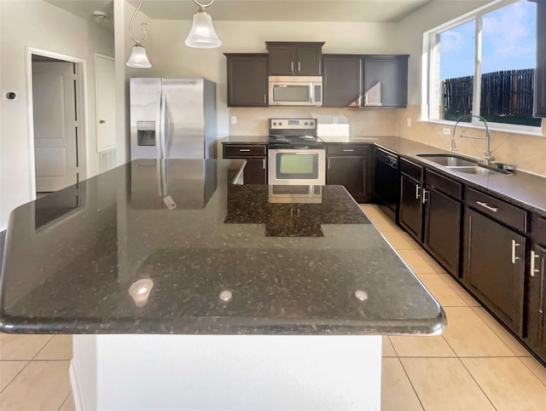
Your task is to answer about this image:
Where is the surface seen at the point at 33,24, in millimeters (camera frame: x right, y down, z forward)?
(-2730, -2068, 5316)

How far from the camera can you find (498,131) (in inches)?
146

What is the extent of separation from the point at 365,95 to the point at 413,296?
5322mm

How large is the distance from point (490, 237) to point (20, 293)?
2.51 metres

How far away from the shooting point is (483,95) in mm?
4125

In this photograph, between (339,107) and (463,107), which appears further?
(339,107)

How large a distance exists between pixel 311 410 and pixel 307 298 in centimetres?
35

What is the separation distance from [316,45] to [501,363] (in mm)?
4477

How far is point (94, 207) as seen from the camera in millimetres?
1882

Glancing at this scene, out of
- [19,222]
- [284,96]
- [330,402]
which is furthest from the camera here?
[284,96]

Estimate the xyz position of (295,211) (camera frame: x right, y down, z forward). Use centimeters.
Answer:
(9, 2, 187)

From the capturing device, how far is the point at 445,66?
16.8 feet

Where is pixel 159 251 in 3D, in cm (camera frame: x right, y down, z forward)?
(-32, 13, 131)

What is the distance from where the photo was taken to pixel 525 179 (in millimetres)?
3041

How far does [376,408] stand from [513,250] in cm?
167

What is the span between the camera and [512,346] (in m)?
2.54

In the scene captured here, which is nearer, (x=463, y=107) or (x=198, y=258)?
(x=198, y=258)

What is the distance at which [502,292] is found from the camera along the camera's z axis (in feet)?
8.64

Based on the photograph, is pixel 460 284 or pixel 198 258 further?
pixel 460 284

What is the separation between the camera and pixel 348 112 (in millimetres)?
6398

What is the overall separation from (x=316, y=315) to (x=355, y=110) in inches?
228

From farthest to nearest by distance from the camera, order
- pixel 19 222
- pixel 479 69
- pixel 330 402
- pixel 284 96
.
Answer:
1. pixel 284 96
2. pixel 479 69
3. pixel 19 222
4. pixel 330 402

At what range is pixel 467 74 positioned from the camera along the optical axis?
4516 mm
